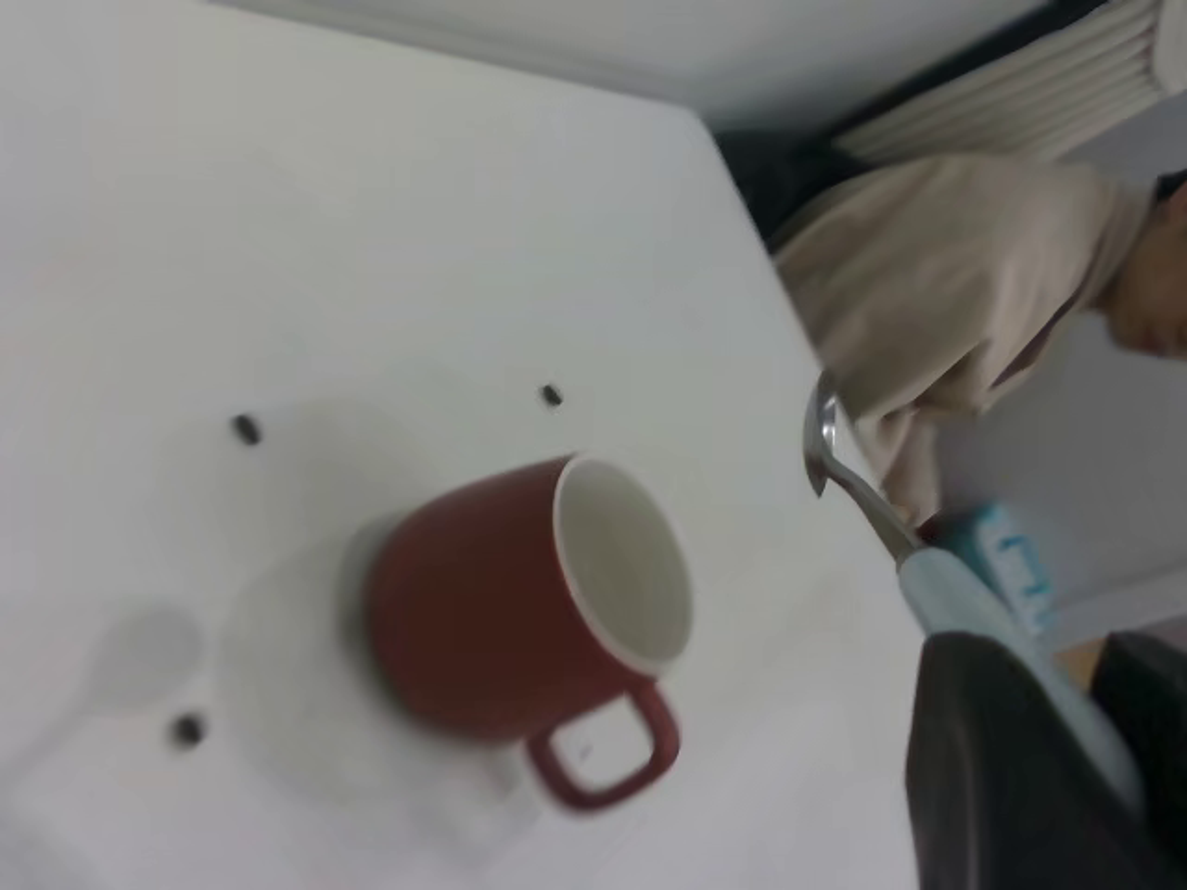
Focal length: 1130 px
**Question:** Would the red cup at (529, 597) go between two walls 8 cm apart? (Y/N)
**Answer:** N

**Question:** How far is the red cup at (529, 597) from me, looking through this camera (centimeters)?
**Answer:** 34.2 cm

